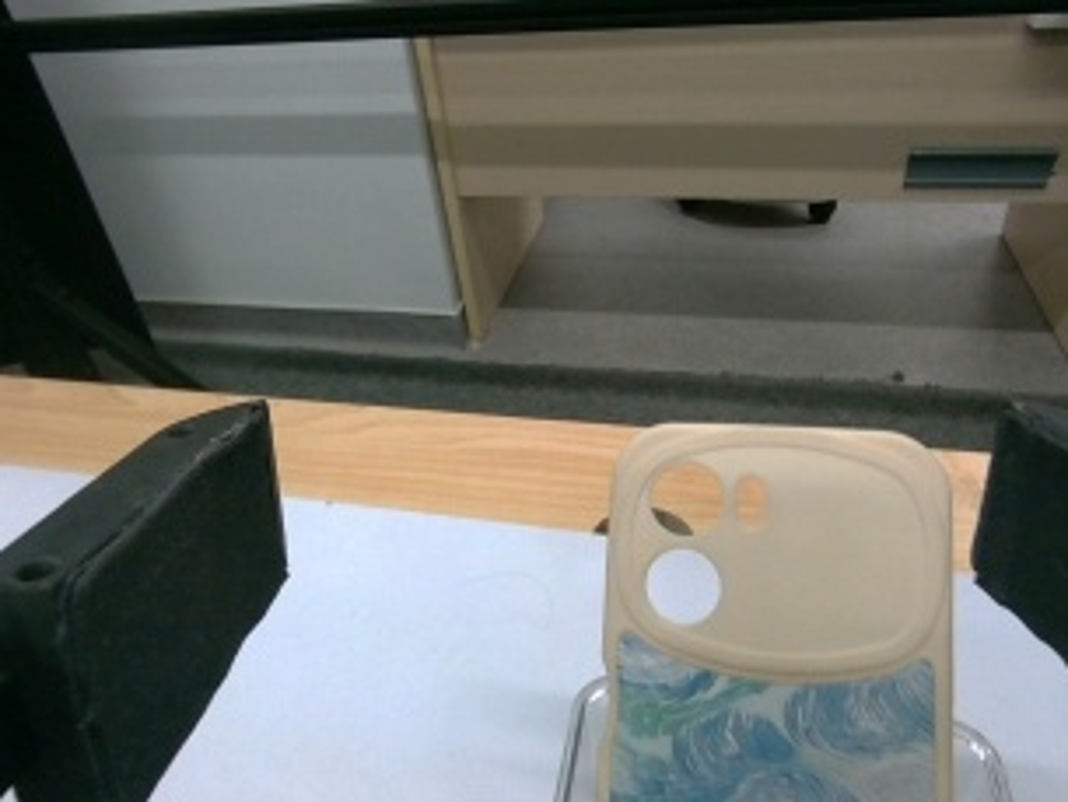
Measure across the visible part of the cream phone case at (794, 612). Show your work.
True span ≈ 8.0 cm
Edges: (607, 612), (950, 612)
Span in pixels = 950 - 607 = 343 px
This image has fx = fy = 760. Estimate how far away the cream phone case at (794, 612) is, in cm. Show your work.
Depth = focal length * true span / span in pixels = 760 * 8.0 / 343 = 17.7 cm
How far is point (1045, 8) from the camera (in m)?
0.78
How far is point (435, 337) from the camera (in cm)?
162.2
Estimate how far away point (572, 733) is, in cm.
26.0
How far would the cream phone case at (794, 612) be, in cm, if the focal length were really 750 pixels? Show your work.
Depth = focal length * true span / span in pixels = 750 * 8.0 / 343 = 17.5 cm
